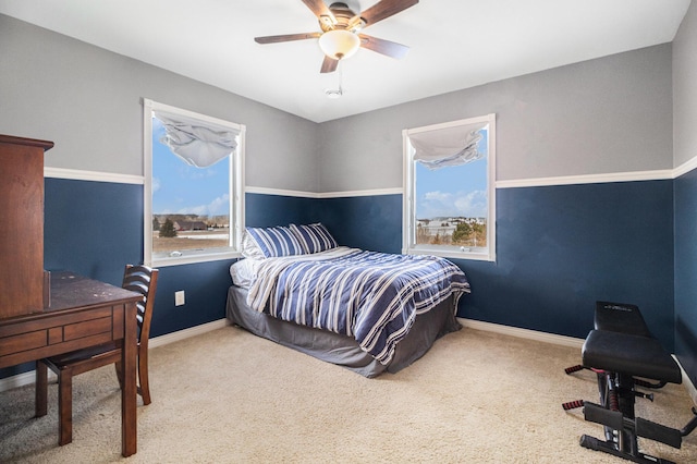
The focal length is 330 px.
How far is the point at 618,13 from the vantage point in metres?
2.16

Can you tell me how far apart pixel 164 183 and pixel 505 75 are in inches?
131

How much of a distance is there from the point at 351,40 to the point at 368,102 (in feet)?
5.74

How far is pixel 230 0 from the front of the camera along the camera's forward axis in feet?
6.69

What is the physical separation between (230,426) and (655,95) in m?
3.72

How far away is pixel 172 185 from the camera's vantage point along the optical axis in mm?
3059

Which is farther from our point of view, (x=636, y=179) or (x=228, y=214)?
(x=228, y=214)

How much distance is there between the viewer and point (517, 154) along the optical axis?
3086mm

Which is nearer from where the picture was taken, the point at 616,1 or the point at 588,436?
the point at 588,436

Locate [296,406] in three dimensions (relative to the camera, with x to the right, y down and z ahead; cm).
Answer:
(-30, 103, 193)

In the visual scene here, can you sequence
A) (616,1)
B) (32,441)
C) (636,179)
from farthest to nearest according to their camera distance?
1. (636,179)
2. (616,1)
3. (32,441)

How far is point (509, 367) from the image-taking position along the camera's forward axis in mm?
2428

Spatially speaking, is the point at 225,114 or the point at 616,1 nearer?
the point at 616,1

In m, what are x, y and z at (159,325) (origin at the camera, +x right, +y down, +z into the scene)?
(-1.65, 0.81, 2.87)

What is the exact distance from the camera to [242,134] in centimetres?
351

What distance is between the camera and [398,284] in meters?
2.34

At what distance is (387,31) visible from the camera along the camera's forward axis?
237cm

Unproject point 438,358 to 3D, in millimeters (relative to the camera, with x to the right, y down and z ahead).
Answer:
(709, 1001, 2586)

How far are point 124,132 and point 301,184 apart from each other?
2021mm

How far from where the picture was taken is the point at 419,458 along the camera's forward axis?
1506 mm

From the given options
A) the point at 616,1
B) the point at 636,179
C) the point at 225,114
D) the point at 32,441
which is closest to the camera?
the point at 32,441

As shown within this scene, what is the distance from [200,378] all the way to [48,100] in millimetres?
2221

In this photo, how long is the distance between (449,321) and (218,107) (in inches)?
124
